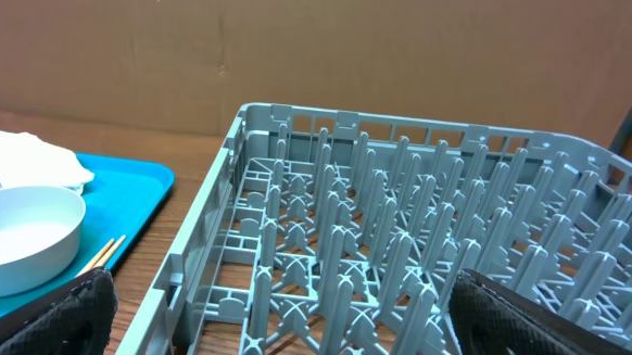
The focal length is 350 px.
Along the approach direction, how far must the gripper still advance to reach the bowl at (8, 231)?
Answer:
209 millimetres
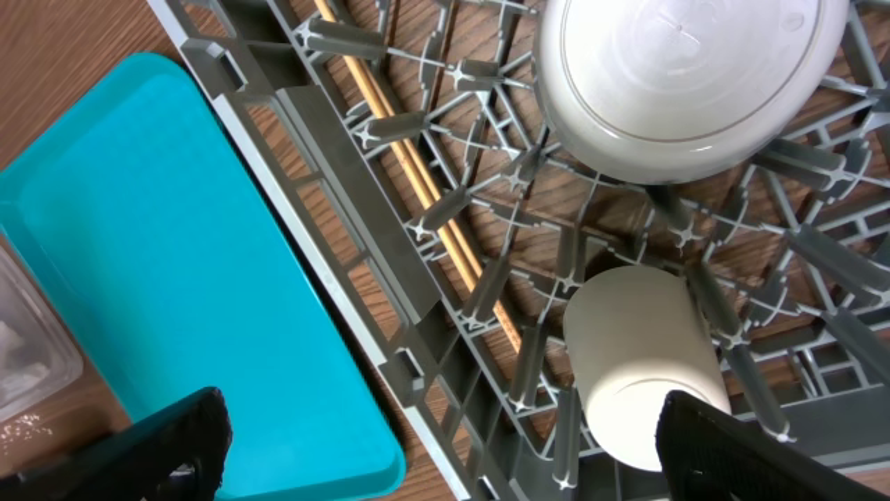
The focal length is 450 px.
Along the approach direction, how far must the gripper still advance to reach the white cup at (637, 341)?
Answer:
86 millimetres
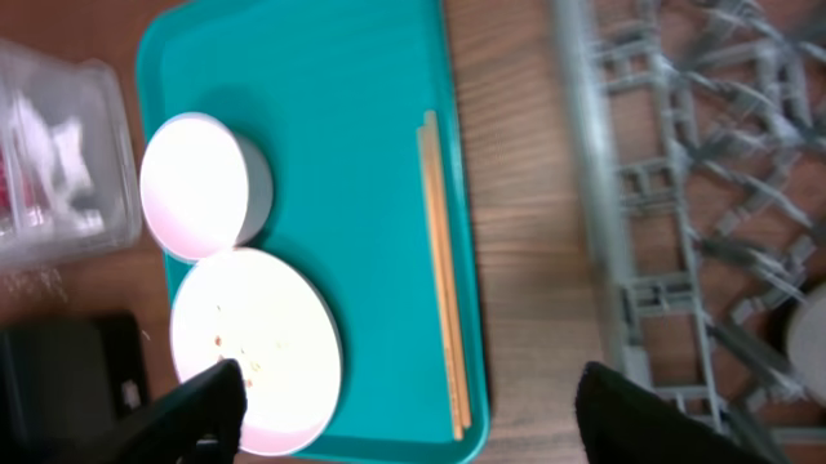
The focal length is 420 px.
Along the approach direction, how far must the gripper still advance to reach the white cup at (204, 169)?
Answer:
287 millimetres
